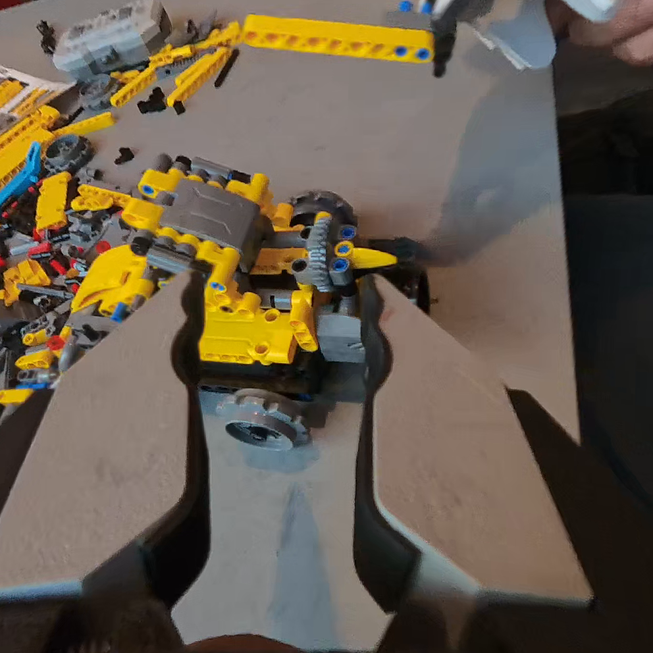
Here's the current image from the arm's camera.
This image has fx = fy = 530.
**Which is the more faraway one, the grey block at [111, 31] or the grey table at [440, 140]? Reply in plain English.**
In this photo, of the grey block at [111, 31] and the grey table at [440, 140], the more distant one is the grey block.

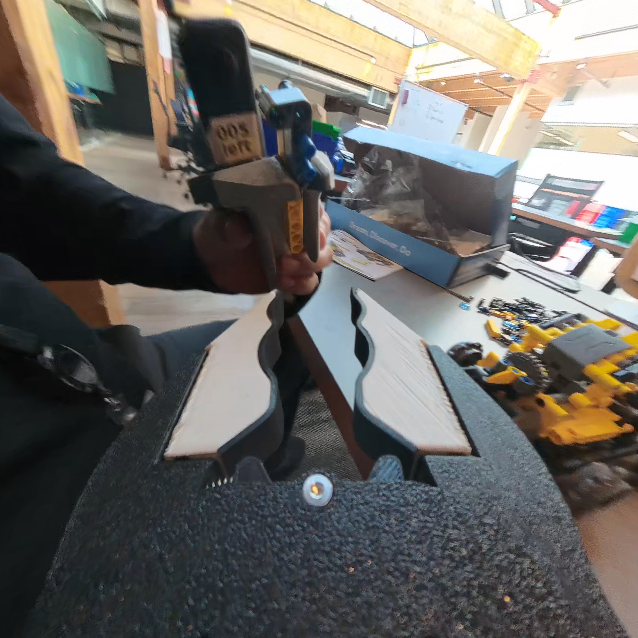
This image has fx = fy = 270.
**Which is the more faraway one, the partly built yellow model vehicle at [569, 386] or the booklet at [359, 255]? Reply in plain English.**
In this photo, of the partly built yellow model vehicle at [569, 386] and the booklet at [359, 255], the more distant one is the booklet.

